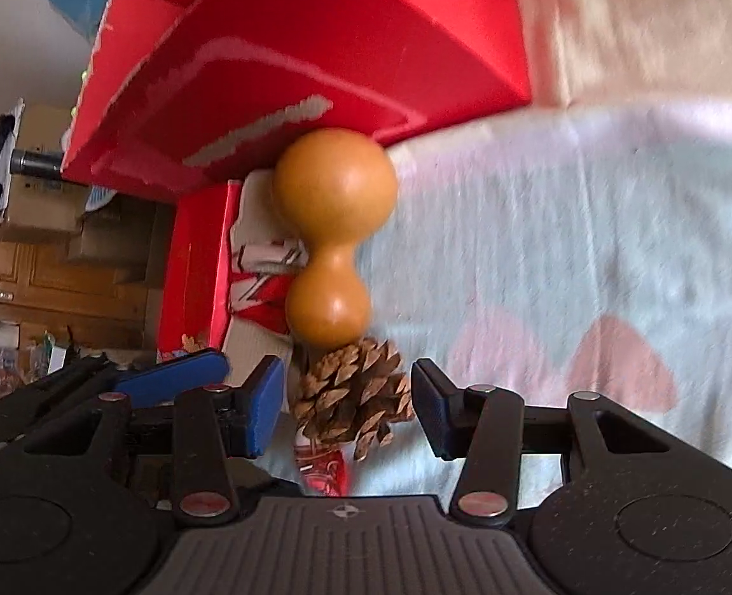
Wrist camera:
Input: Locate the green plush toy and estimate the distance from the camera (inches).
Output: no green plush toy in this image
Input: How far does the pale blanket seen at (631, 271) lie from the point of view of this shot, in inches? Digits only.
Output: 5.7
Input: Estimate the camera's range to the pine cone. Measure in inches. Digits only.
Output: 7.1
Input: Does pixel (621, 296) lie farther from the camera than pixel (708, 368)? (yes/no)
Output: yes
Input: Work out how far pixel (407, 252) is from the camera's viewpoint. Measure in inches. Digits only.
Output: 8.6
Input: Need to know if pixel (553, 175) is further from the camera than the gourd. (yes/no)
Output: no
